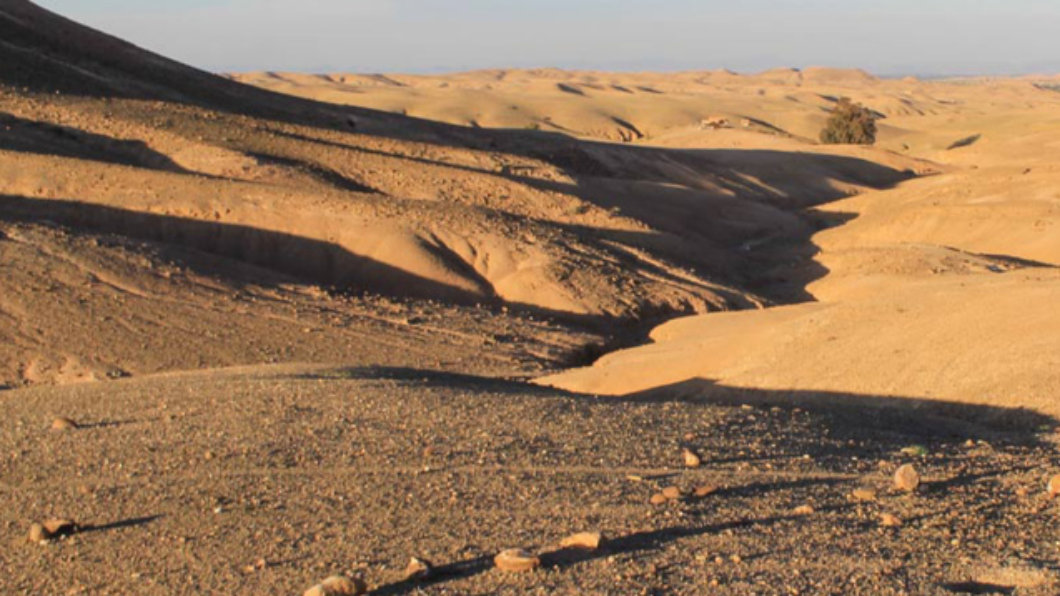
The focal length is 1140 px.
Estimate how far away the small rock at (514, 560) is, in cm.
596.9
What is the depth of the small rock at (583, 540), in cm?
629.7
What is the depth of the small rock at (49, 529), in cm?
667.6
